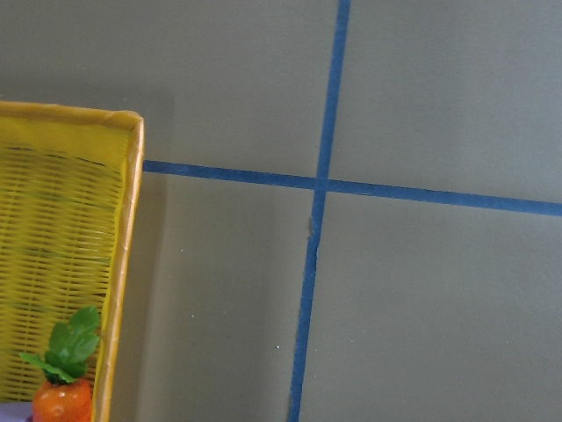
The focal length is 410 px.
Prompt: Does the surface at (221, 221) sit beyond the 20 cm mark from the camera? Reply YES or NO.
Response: YES

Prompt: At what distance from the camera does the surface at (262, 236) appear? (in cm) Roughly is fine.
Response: Roughly 35 cm

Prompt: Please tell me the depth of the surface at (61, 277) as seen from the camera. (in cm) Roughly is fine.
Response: Roughly 35 cm

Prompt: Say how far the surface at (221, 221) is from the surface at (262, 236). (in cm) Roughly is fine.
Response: Roughly 4 cm

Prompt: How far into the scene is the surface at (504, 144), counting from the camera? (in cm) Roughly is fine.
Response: Roughly 33 cm

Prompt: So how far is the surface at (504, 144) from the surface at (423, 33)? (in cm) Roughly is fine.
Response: Roughly 11 cm

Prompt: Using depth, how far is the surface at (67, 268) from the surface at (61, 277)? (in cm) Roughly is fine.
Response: Roughly 1 cm

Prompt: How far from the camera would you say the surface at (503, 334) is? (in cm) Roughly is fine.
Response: Roughly 33 cm

